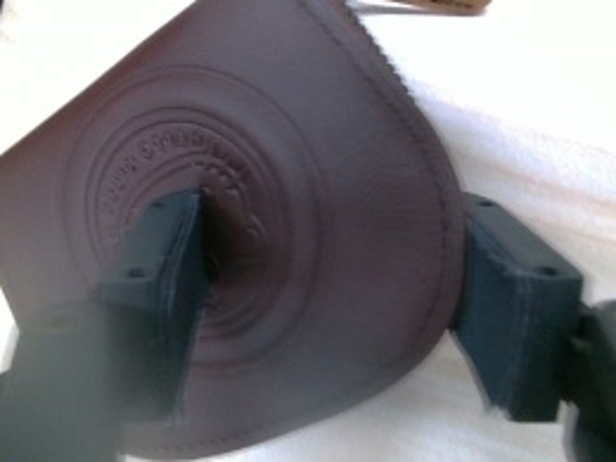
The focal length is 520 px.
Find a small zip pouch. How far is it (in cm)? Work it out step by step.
Location: (252, 110)
Edge pixels: (154, 34), (416, 361)
Size in pixels = sqrt((416 - 154)**2 + (361 - 34)**2) = 419 px
True size ~ 8.6 cm
Distance from the camera = focal length * true size / size in pixels = 520 * 8.6 / 419 = 10.7 cm
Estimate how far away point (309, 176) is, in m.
0.098
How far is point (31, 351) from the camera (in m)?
0.061
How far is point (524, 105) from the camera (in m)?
0.112
